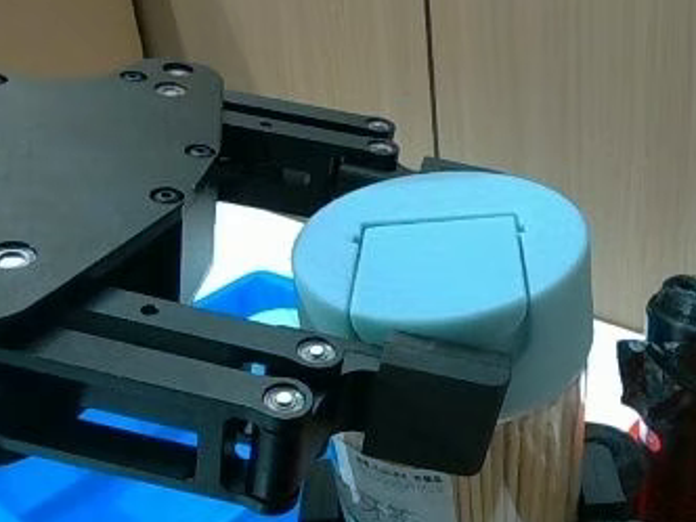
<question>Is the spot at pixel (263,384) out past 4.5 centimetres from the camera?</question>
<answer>yes</answer>
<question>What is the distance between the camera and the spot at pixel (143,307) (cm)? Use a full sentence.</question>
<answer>From where the picture was taken, the spot at pixel (143,307) is about 11.5 centimetres away.</answer>
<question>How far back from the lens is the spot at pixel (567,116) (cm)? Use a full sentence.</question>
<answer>In this image, the depth of the spot at pixel (567,116) is roughly 56.0 centimetres.</answer>
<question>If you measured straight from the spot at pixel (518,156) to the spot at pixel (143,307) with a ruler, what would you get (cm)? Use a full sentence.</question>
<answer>The direct distance between the spot at pixel (518,156) and the spot at pixel (143,307) works out to 51.9 centimetres.</answer>
